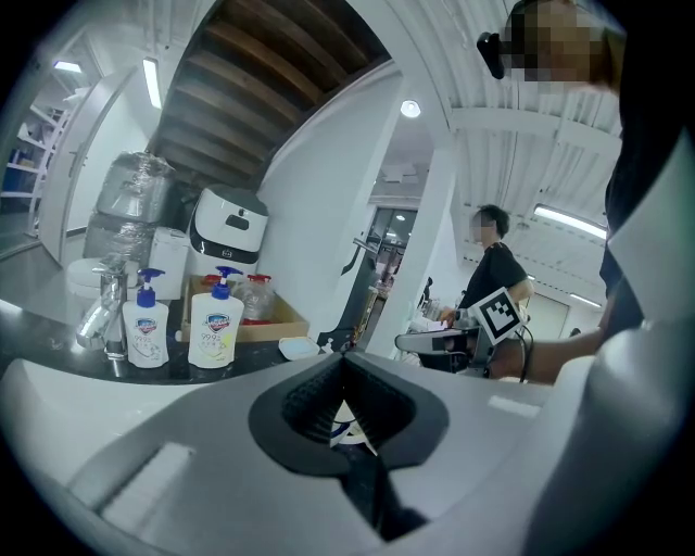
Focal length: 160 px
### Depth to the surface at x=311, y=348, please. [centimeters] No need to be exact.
The camera is 44 centimeters from the surface at x=311, y=348.

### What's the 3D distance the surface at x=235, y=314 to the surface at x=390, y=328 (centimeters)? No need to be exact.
140 centimeters or so.

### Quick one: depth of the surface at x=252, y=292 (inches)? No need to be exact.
I'd estimate 37 inches.

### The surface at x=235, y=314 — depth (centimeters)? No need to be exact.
It's 26 centimeters away.

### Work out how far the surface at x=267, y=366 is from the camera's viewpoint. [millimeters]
Estimated at 326 millimeters.

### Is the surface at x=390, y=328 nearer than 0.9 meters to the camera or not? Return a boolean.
false

